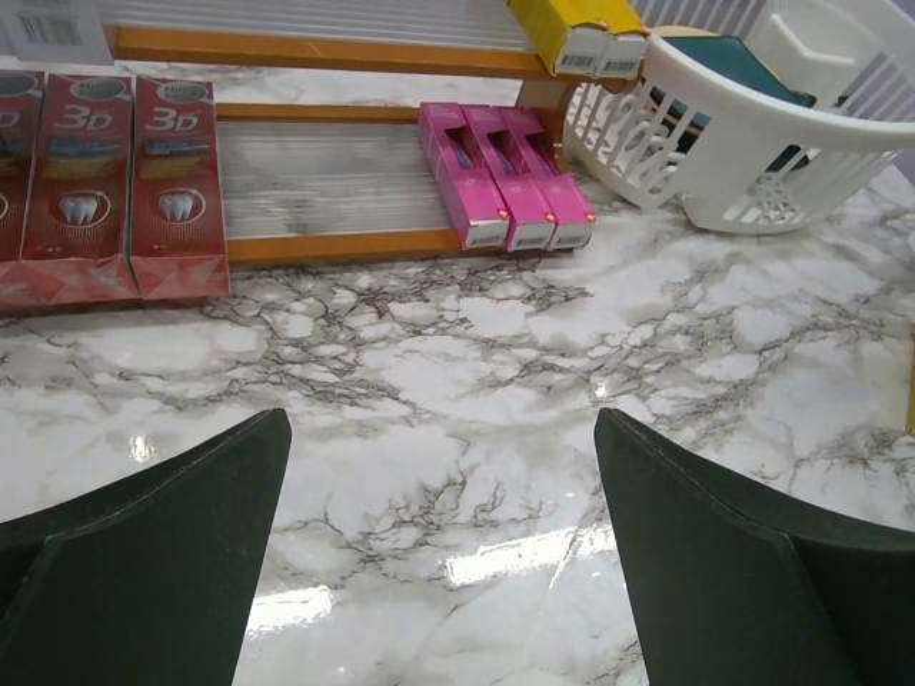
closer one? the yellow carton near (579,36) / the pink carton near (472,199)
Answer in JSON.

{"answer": "yellow carton"}

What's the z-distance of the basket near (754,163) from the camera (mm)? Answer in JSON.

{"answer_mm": 499}

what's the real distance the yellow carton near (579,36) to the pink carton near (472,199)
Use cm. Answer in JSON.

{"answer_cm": 14}

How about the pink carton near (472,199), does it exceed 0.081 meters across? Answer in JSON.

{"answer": false}

